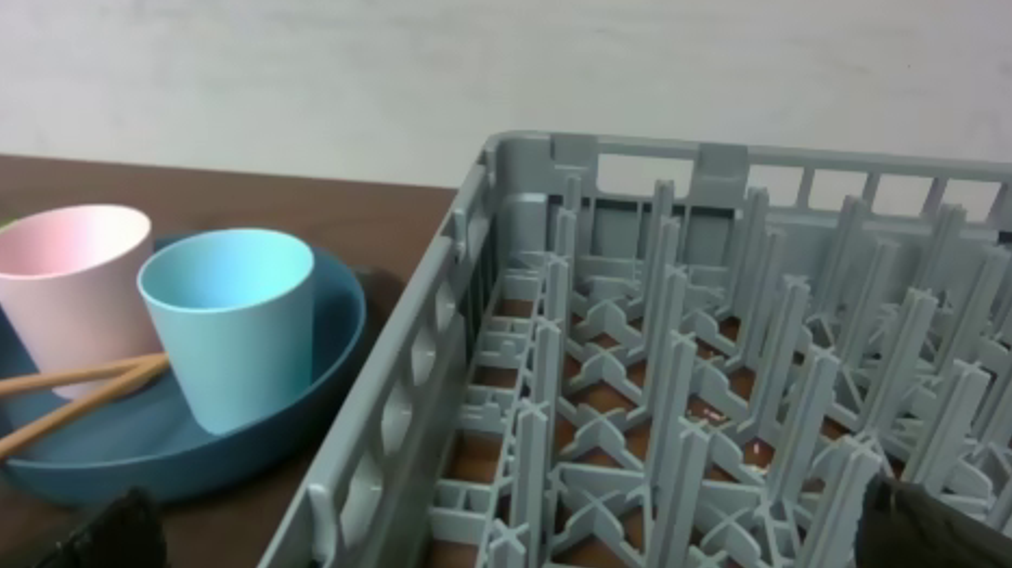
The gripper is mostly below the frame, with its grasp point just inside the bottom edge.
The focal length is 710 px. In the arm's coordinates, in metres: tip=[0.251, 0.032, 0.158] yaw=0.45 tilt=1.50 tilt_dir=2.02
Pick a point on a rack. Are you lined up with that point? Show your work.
Rack: pixel (395, 465)
Spot straight below the gripper: below the picture
Offset right in the picture ≈ -0.037 m
Offset up in the picture ≈ 0.120 m
Picture right, in the arm's axes = (cos(yaw), sin(yaw)) = (cos(0.45), sin(0.45)) = (0.900, 0.435)
Picture up, in the arm's axes = (-sin(yaw), cos(yaw)) = (-0.435, 0.900)
Move = offset right × picture right + offset up × picture up = -0.037 × (0.900, 0.435) + 0.120 × (-0.435, 0.900) = (-0.085, 0.092) m
Goal = tip + move = (0.251, 0.032) + (-0.085, 0.092) = (0.166, 0.124) m
Distance to move = √((-0.085)² + 0.092²) = 0.125 m
Lined up (within 0.02 m)? 0.125 ≥ 0.02, so no
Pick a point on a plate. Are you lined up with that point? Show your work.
Plate: pixel (276, 432)
Spot straight below the gripper: below the picture
Offset right in the picture ≈ -0.097 m
Offset up in the picture ≈ 0.168 m
Picture right, in the arm's axes = (cos(yaw), sin(yaw)) = (cos(0.45), sin(0.45)) = (0.900, 0.435)
Picture up, in the arm's axes = (-sin(yaw), cos(yaw)) = (-0.435, 0.900)
Move = offset right × picture right + offset up × picture up = -0.097 × (0.900, 0.435) + 0.168 × (-0.435, 0.900) = (-0.160, 0.109) m
Goal = tip + move = (0.251, 0.032) + (-0.160, 0.109) = (0.091, 0.141) m
Distance to move = √((-0.160)² + 0.109²) = 0.194 m
Lined up (within 0.02 m)? 0.194 ≥ 0.02, so no
